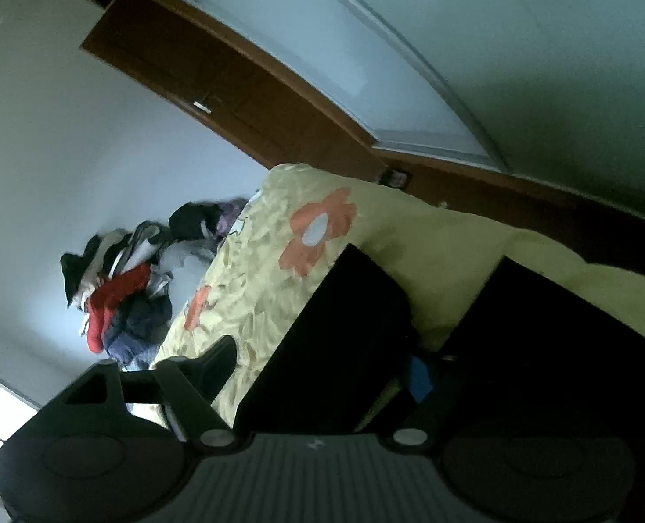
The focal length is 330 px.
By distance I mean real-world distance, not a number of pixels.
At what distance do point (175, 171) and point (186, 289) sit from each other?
89.8cm

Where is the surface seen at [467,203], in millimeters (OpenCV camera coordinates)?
(447, -179, 937)

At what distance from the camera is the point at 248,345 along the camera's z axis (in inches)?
11.91

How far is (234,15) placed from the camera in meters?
0.85

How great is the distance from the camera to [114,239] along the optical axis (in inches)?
79.60

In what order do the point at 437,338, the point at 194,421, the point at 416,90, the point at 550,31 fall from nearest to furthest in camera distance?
1. the point at 194,421
2. the point at 437,338
3. the point at 550,31
4. the point at 416,90

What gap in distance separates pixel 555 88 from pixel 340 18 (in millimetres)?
442

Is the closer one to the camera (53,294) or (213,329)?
(213,329)

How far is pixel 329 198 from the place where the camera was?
0.31 metres

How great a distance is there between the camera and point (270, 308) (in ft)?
0.98

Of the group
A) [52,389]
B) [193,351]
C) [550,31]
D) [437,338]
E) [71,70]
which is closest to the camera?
[437,338]

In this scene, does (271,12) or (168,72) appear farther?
(168,72)

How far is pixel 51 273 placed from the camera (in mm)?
2023

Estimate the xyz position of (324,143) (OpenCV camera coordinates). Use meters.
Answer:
(0.018, -0.853, 2.275)

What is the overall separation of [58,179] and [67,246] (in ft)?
1.75

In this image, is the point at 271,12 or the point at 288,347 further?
the point at 271,12

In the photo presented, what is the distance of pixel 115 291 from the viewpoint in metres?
1.68

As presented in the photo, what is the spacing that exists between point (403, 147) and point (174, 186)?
5.616 feet

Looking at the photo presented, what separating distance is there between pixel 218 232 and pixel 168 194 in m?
0.53

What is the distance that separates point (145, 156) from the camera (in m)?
2.02

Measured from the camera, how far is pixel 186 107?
1962 mm

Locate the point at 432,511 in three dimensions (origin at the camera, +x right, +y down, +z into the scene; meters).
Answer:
(0.017, 0.037, 0.036)

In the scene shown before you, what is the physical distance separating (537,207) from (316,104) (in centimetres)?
91.1
